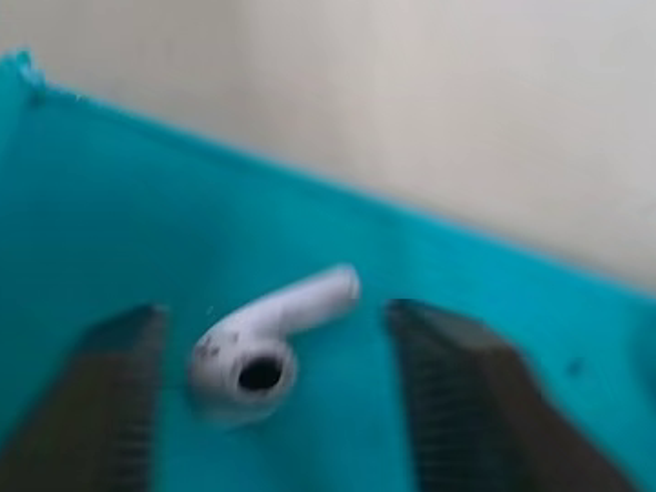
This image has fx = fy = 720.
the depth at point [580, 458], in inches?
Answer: 3
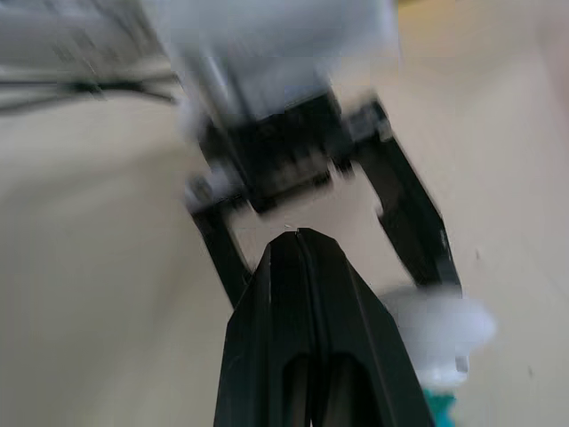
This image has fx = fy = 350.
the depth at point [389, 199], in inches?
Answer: 5
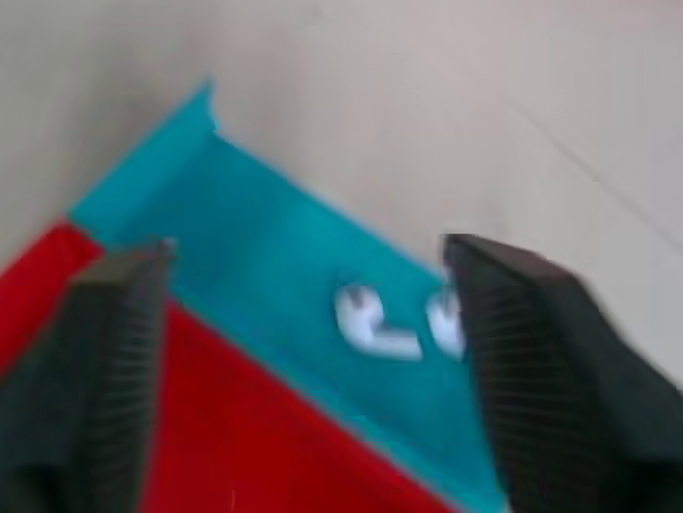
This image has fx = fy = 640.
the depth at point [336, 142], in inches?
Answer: 11
